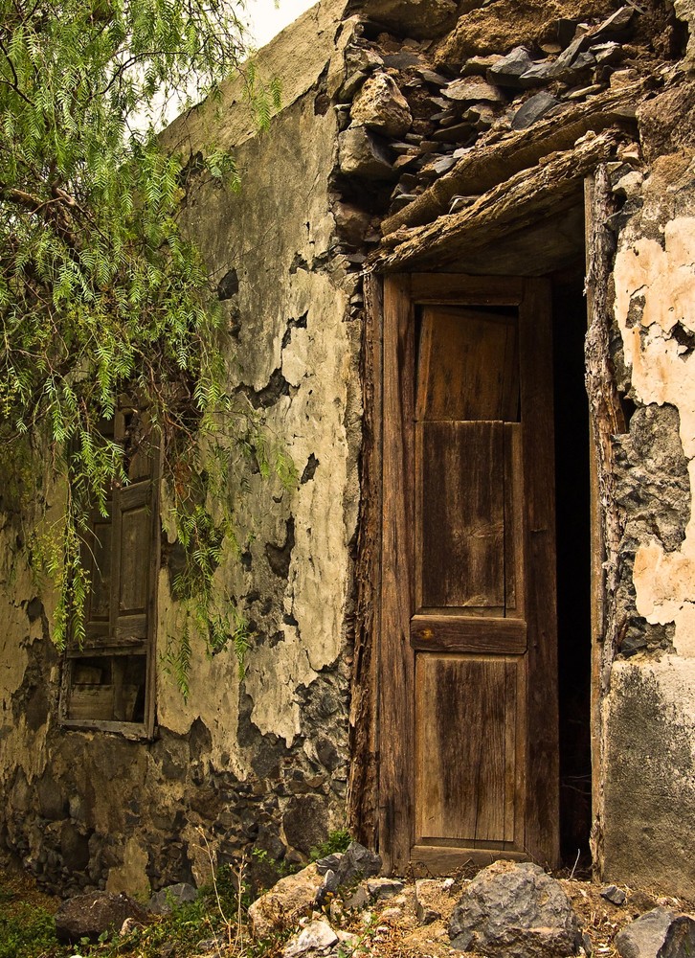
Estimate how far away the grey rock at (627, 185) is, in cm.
318.0
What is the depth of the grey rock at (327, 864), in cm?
372.3
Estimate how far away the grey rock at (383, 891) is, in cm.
361.5
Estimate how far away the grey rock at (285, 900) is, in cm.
352.0
